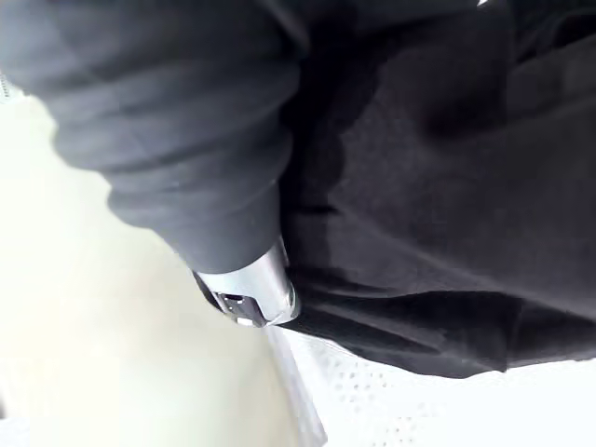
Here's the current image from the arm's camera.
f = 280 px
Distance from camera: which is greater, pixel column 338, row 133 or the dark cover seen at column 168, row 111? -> Looks like pixel column 338, row 133.
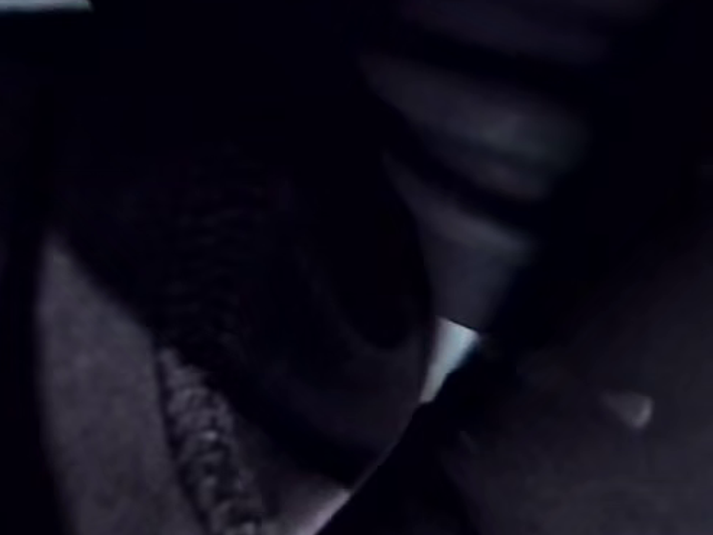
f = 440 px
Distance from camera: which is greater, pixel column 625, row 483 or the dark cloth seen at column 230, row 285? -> Looks like pixel column 625, row 483.
